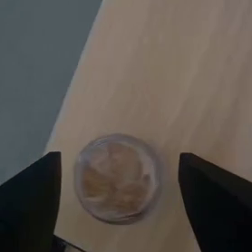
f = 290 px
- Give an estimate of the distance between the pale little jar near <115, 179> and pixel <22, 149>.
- 1.10 m
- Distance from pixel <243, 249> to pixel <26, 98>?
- 1.23 m
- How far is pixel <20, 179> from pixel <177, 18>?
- 0.14 m
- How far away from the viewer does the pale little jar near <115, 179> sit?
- 0.18 m
